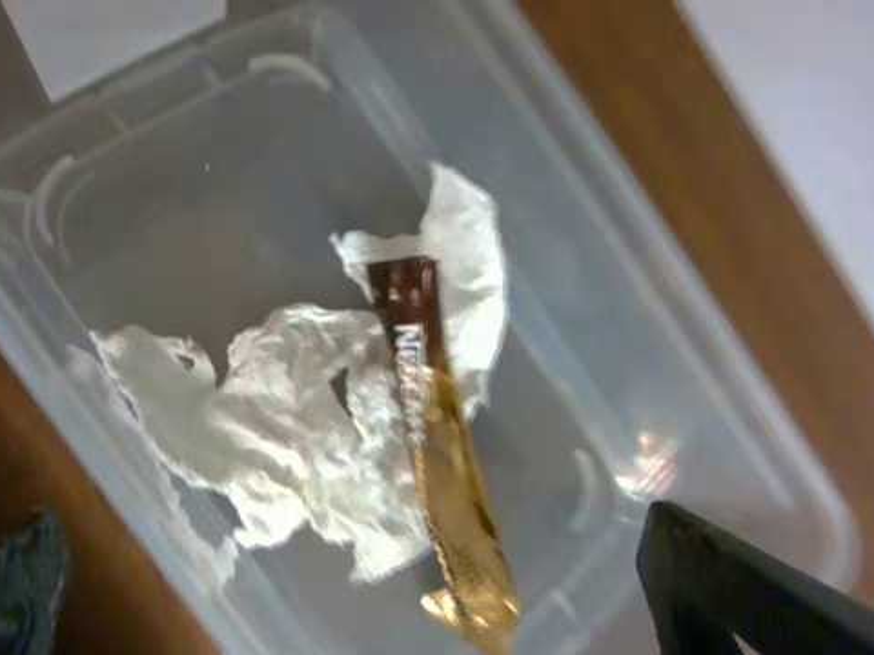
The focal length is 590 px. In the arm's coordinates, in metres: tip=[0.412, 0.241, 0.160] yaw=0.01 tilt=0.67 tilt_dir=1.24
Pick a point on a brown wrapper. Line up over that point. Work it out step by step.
Brown wrapper: at (472, 606)
Spot straight below the gripper: (260, 471)
Error right in the picture ≈ 0.090 m
Error up in the picture ≈ -0.057 m
Picture right, in the arm's axes = (cos(yaw), sin(yaw)) = (cos(0.01), sin(0.01)) = (1.000, 0.010)
Picture up, in the arm's axes = (-sin(yaw), cos(yaw)) = (-0.010, 1.000)
Move = error right × picture right + error up × picture up = 0.090 × (1.000, 0.010) + (-0.057) × (-0.010, 1.000) = (0.091, -0.056) m
Target = tip + move = (0.412, 0.241) + (0.091, -0.056) = (0.503, 0.185) m
Distance to move = √(0.091² + (-0.056)²) = 0.107 m
Lined up before the move (within 0.02 m)? 0.107 ≥ 0.02, so no
